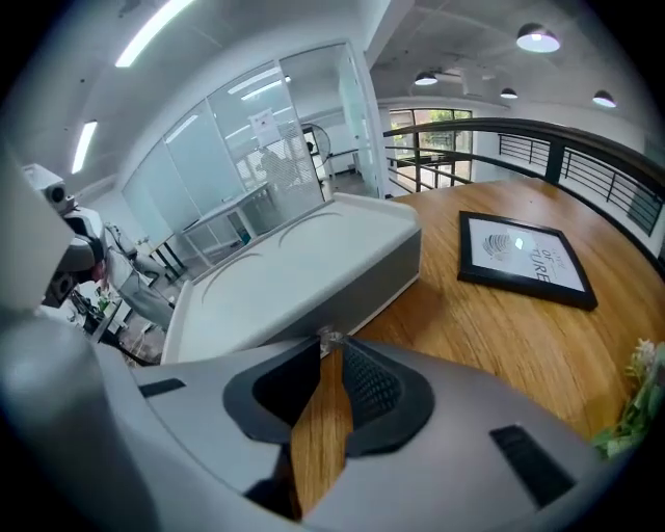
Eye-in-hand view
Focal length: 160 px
(1) From the camera, how far is the box located at 291,276?
Solution: 0.12 m
(2) From the camera, how far is the surface at 387,296?
Solution: 0.14 m
(3) Is the surface at 285,160 set back farther from the camera than the surface at 298,122? Return a boolean.
Solution: true
